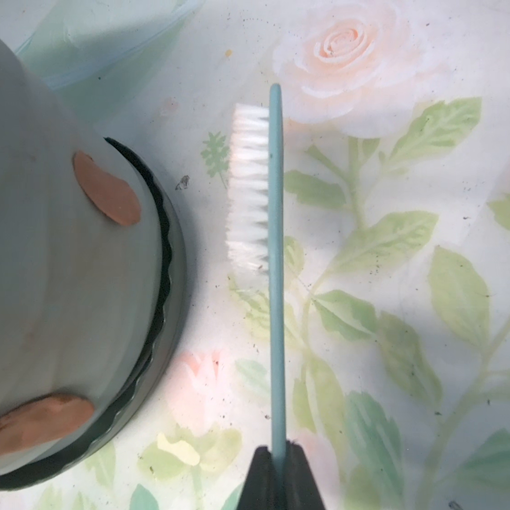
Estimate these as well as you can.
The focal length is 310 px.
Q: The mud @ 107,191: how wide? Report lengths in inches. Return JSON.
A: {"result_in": 0.7}
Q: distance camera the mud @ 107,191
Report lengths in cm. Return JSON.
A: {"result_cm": 14.0}
